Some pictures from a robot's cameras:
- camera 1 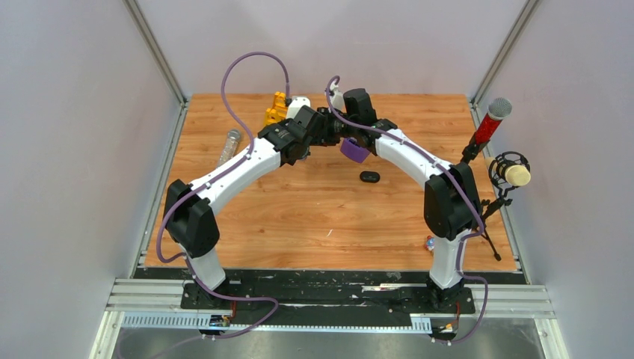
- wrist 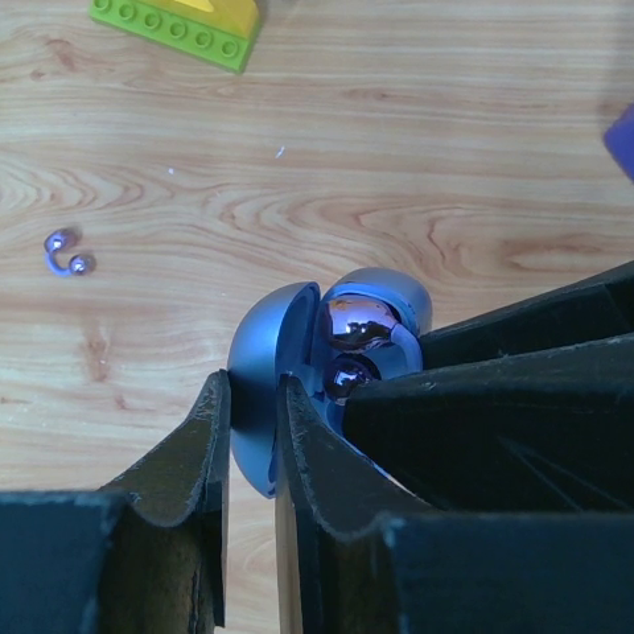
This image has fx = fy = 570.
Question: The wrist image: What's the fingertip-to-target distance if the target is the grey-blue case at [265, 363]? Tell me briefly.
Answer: 1.9 cm.

